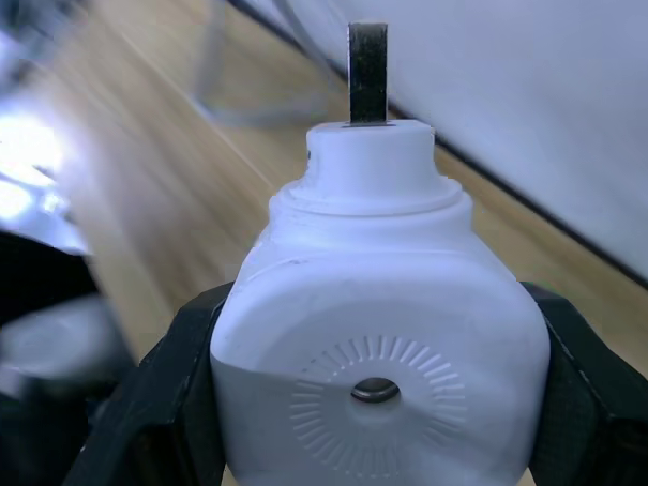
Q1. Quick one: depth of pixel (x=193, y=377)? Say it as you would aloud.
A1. Sixty-three millimetres

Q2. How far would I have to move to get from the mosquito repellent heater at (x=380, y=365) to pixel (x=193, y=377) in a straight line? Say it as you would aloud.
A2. Twenty-nine millimetres

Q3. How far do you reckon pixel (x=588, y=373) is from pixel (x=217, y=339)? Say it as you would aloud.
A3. Fifty-seven millimetres

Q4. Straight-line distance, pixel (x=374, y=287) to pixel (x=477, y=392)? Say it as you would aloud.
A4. Twenty-five millimetres

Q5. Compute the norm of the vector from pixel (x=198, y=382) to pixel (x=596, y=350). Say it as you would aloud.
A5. Sixty-three millimetres

